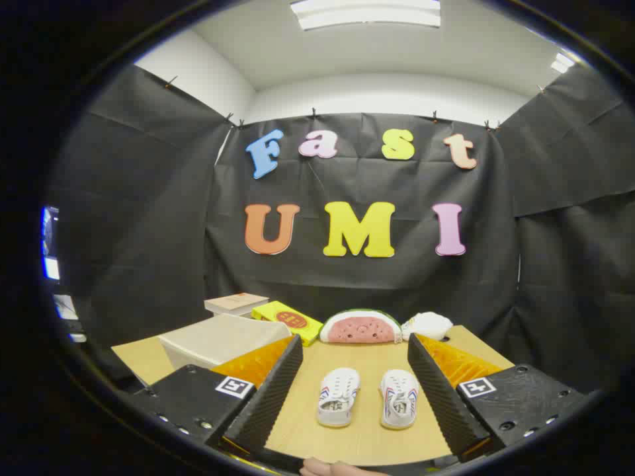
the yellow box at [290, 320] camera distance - 73.7 cm
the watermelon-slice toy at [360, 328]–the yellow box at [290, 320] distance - 26.0 cm
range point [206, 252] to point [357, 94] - 168.8 cm
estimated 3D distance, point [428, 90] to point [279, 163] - 134.6 cm
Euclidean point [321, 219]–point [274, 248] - 31.2 cm
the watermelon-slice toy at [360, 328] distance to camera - 66.3 cm
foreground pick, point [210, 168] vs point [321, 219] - point [321, 219]
